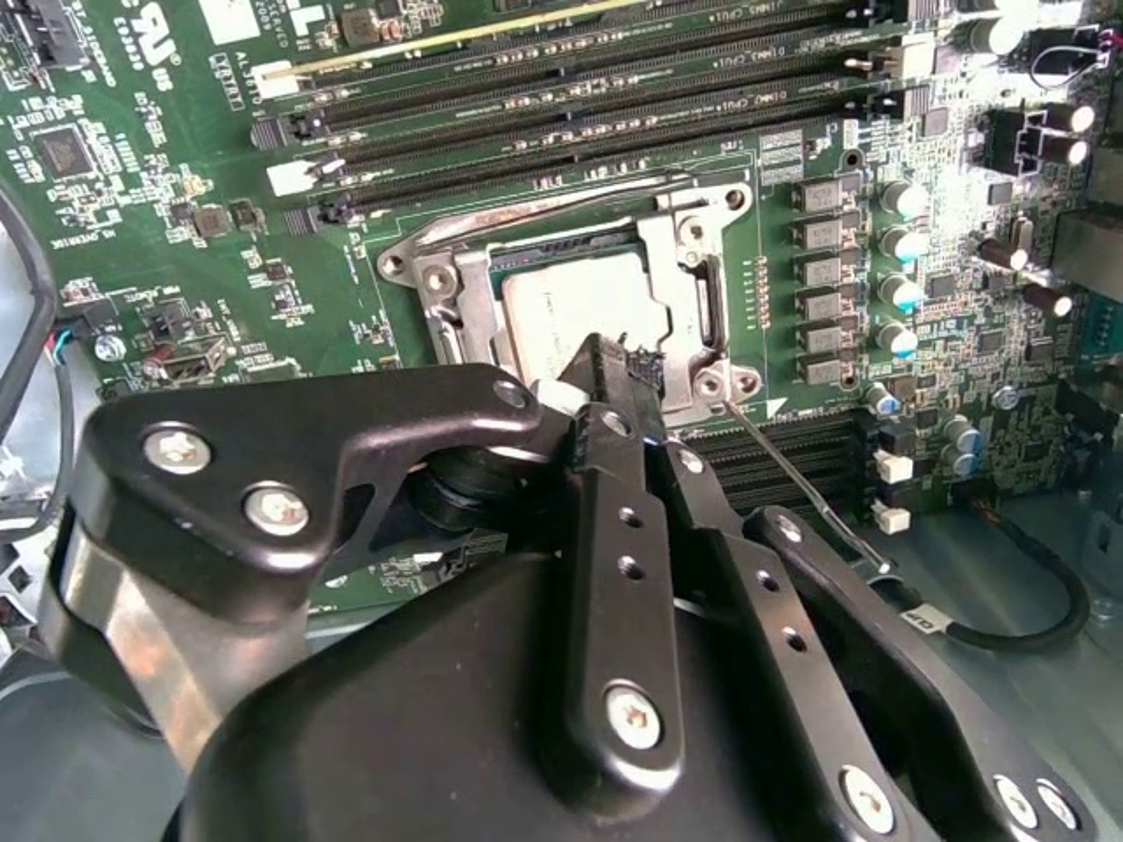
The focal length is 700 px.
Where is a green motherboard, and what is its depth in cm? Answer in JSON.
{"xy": [228, 158], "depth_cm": 17.7}
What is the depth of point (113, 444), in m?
0.070
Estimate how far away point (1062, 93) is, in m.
0.175
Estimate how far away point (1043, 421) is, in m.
0.224
